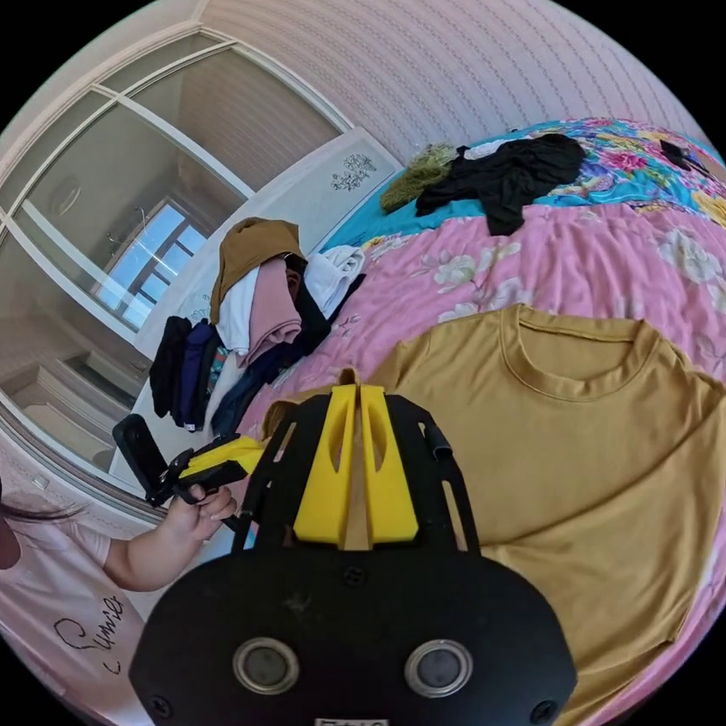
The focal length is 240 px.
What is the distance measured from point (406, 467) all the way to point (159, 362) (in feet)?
2.62

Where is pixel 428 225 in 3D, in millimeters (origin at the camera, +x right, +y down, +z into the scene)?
(192, -407, 640)

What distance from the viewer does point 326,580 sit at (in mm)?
38

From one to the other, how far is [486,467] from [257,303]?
0.54 metres

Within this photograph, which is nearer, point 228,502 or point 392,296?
point 228,502

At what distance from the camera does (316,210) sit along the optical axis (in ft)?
4.04

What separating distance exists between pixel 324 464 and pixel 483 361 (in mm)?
285

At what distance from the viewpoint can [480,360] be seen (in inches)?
11.82

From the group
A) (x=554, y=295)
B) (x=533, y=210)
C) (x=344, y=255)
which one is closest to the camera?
(x=554, y=295)

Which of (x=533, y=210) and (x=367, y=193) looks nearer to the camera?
(x=533, y=210)

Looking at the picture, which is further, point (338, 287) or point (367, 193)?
point (367, 193)

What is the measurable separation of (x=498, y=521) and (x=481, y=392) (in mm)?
152

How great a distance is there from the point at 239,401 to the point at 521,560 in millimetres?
790

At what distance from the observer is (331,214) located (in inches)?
50.20

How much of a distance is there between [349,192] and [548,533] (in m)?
1.71

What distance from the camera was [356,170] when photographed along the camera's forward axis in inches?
51.79

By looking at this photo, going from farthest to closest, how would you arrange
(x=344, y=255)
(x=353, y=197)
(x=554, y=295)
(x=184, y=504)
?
1. (x=353, y=197)
2. (x=344, y=255)
3. (x=554, y=295)
4. (x=184, y=504)

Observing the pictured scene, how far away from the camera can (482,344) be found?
31.0 centimetres

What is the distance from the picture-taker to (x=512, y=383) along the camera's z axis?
252mm

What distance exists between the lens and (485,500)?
20.0 centimetres

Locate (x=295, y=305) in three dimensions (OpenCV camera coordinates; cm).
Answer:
(-16.9, -14.6, 58.2)

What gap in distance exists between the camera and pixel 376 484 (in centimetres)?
6.8

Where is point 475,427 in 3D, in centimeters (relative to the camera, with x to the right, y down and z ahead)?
(13.3, 7.3, 25.8)
